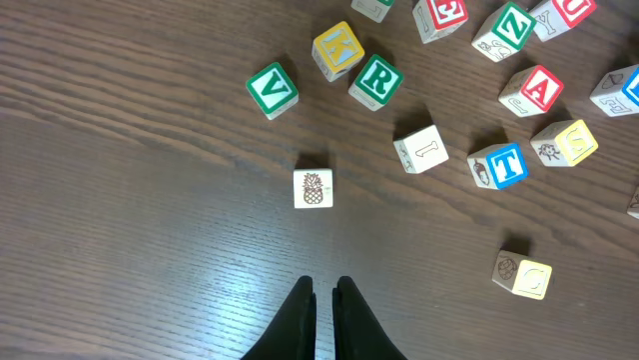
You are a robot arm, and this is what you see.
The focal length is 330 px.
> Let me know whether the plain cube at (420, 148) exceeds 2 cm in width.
yep
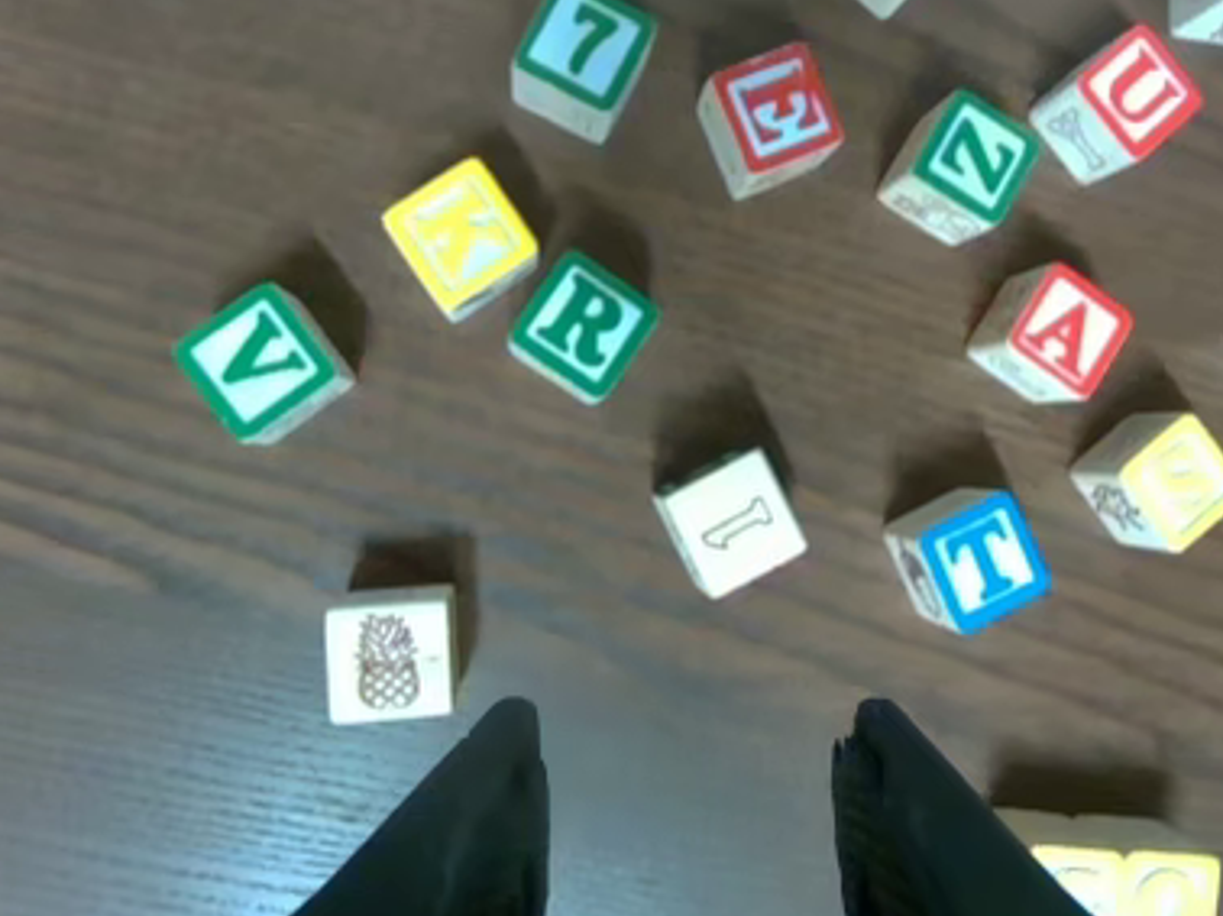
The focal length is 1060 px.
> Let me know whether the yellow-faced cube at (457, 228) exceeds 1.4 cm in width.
yep
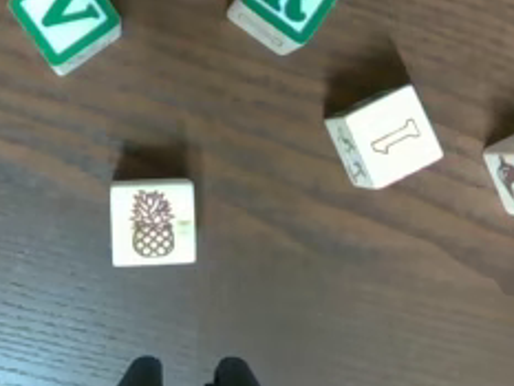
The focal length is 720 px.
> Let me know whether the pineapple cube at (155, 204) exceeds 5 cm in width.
nope
